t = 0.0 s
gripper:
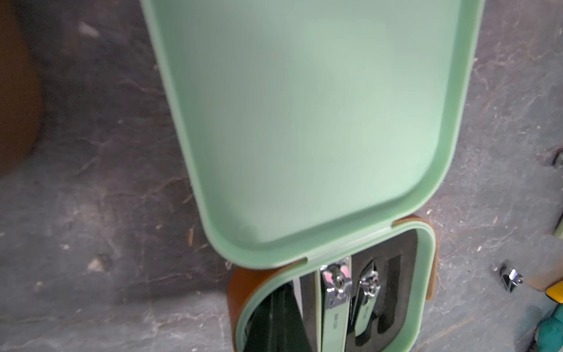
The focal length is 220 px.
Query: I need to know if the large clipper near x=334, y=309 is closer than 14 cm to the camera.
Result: Yes
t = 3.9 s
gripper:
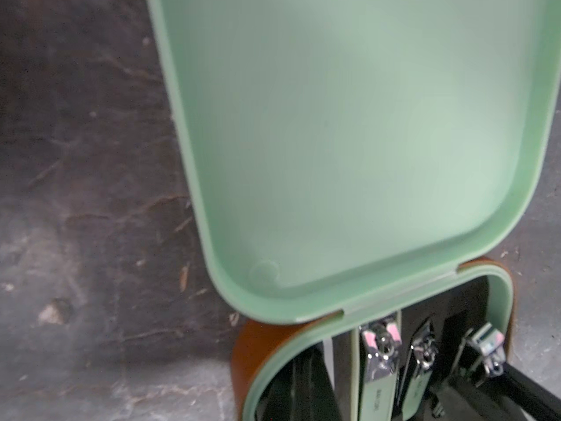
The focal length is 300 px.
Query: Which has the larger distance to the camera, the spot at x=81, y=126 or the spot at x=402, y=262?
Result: spot at x=402, y=262
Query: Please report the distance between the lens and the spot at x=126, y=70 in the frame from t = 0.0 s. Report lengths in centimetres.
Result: 6.0
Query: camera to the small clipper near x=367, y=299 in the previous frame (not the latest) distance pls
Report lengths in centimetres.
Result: 12.3
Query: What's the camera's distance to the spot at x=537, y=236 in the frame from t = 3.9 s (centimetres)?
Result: 13.4
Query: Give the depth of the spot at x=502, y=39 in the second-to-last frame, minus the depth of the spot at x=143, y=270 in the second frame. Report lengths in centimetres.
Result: 3.2
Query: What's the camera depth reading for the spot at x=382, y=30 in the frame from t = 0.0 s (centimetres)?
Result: 7.1
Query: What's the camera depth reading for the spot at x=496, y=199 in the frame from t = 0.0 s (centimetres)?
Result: 16.1
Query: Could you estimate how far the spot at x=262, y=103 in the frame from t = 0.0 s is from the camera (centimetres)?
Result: 6.8
